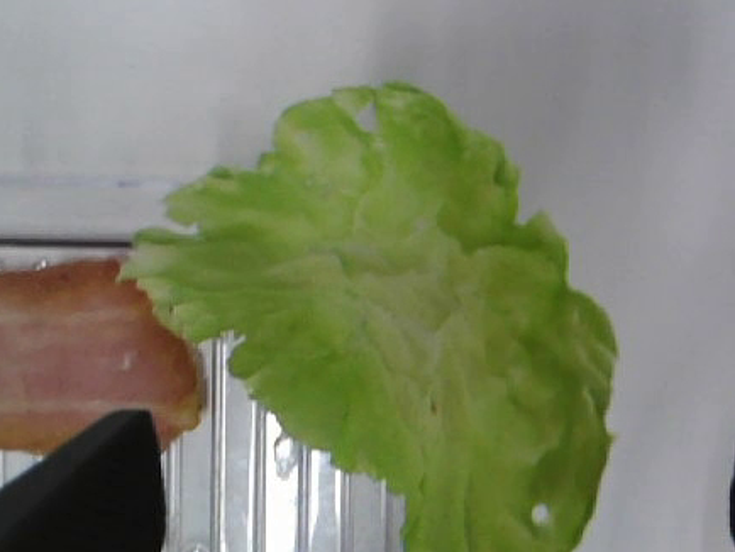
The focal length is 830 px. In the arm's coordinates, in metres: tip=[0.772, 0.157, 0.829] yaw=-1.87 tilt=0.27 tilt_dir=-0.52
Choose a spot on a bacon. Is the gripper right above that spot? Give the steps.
Bacon: at (22, 358)
Where the gripper would land: (427, 376)
Gap right in the image ≈ -0.096 m
Gap up in the image ≈ -0.007 m, after correcting for the viewing angle (in raw pixels, the point is above the landing spot)
Image right, in the arm's axes = (cos(yaw), sin(yaw)) = (cos(-1.87), sin(-1.87)) = (-0.295, -0.956)
Image up, in the arm's axes = (-sin(yaw), cos(yaw)) = (0.956, -0.295)
Move = gap right × image right + gap up × image up = -0.096 × (-0.295, -0.956) + (-0.007) × (0.956, -0.295) = (0.022, 0.094) m
New position = tip + move = (0.772, 0.157) + (0.022, 0.094) = (0.794, 0.251) m
Length of the move = √(0.022² + 0.094²) = 0.097 m
Lined up (within 0.02 m)? 0.097 ≥ 0.02, so no
